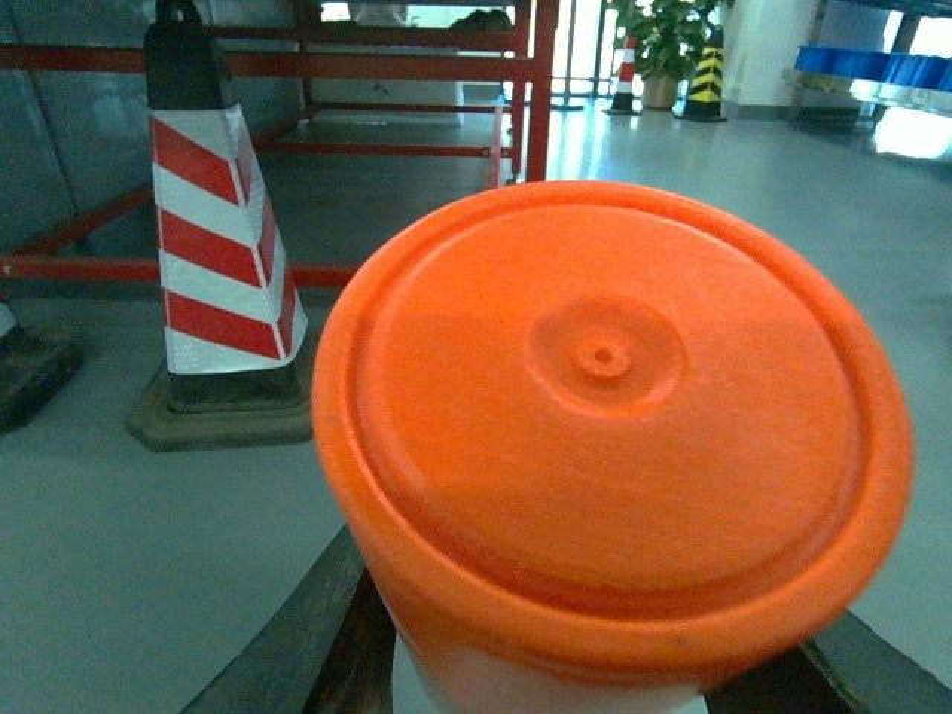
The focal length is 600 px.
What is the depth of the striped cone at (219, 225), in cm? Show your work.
Actual size ≈ 61.5 cm
Edges: (219, 48), (219, 445)
Apparent size = 445 - 48 = 397 px
Depth = focal length · actual size / apparent size = 600 · 61.5 / 397 = 92.9 cm
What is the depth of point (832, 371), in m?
0.061
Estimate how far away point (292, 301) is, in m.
1.097
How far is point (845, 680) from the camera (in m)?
0.066
